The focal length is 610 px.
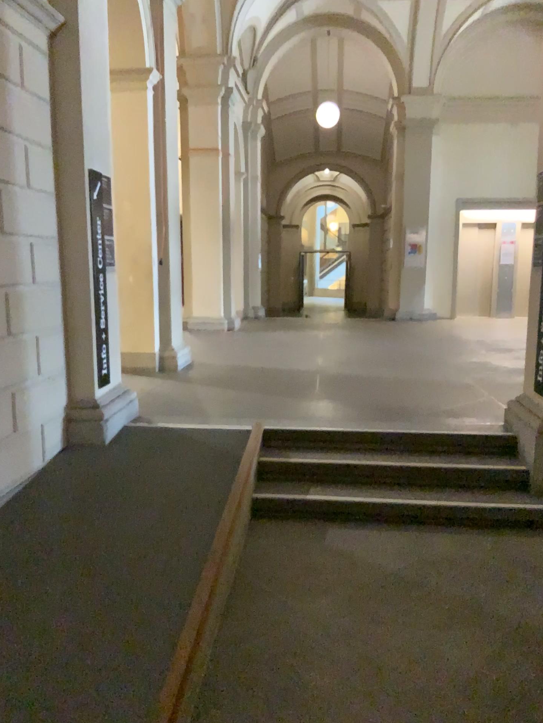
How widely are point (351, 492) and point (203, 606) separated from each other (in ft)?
5.86

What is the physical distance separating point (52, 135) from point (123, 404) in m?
1.88

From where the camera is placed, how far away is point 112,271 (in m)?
4.46

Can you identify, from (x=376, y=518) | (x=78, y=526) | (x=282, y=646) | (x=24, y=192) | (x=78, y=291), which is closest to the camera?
(x=282, y=646)

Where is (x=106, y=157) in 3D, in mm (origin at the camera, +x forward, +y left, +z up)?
(4254, 1158, 1433)

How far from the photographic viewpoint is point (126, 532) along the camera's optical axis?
3.03 metres

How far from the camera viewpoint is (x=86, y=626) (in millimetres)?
2345

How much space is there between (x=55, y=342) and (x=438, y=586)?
2728mm

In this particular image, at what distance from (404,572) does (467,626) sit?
50cm

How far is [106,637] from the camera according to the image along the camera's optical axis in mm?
2288

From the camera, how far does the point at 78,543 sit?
2.92m

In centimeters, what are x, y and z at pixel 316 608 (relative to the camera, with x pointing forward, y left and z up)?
(284, -21, -115)

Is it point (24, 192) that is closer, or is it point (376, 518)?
point (24, 192)

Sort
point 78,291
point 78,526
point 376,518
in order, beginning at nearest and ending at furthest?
point 78,526 < point 376,518 < point 78,291

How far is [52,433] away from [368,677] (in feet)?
8.20

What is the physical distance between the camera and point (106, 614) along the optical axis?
7.90 ft

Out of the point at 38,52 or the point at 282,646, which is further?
the point at 38,52

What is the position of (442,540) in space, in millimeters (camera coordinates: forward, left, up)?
(3548, -991, -1044)

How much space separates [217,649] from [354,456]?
79.7 inches

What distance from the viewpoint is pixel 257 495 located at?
4.05 meters

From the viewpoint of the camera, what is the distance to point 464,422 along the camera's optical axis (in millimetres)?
4583

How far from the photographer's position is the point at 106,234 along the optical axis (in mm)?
4327

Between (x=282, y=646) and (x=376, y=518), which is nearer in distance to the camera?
(x=282, y=646)
